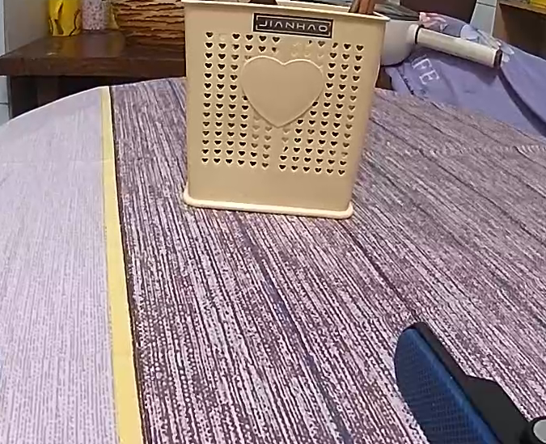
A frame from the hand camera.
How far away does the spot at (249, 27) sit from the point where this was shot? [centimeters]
Looks like 31.2 cm.
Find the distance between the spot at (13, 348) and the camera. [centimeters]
That's 22.0 cm.
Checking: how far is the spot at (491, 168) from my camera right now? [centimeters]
It's about 52.4 cm away.
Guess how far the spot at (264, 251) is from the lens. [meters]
0.333 m from the camera.
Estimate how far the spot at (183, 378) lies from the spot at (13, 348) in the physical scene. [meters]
The distance is about 0.088 m.
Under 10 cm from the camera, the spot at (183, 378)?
Nope
